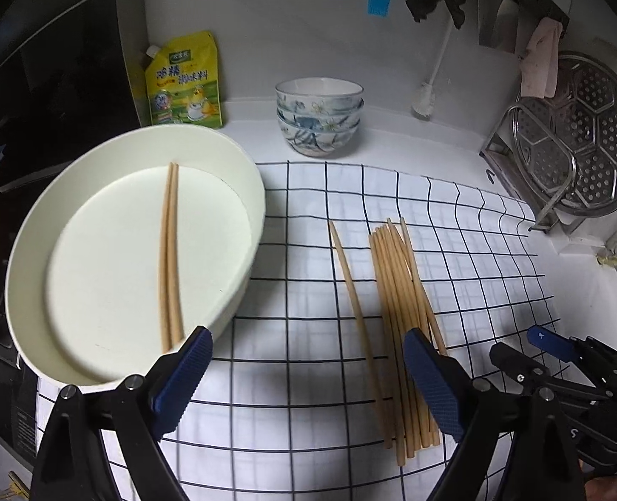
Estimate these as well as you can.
(1) Is point (x=427, y=191) further away from the camera than point (x=439, y=321)? (Y/N)
Solution: Y
(2) Which is further off, point (x=303, y=53) or point (x=223, y=433)?
Solution: In terms of distance to the camera, between point (x=303, y=53) and point (x=223, y=433) the larger belongs to point (x=303, y=53).
(3) Which object has the greater depth, point (x=226, y=302) or point (x=154, y=425)?
Solution: Of point (x=226, y=302) and point (x=154, y=425), the more distant from the viewpoint is point (x=226, y=302).
(4) Give me the depth of point (x=438, y=217). Answer in inches.
Solution: The distance from the camera to point (x=438, y=217) comes out to 12.6 in.
